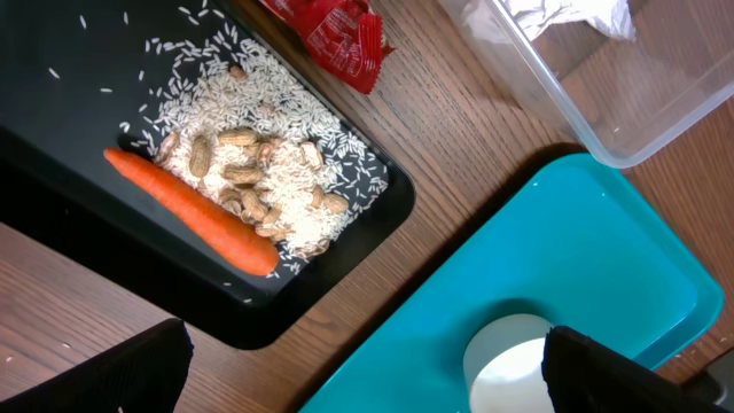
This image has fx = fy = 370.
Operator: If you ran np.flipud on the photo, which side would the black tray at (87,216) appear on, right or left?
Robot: left
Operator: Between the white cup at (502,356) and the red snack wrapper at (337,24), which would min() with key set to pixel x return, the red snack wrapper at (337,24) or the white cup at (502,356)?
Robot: the red snack wrapper
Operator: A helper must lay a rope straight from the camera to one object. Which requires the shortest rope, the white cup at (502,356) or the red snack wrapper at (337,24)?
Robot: the red snack wrapper
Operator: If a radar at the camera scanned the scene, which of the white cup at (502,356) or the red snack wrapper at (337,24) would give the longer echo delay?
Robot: the white cup
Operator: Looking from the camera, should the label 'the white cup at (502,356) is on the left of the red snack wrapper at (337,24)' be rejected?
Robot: yes
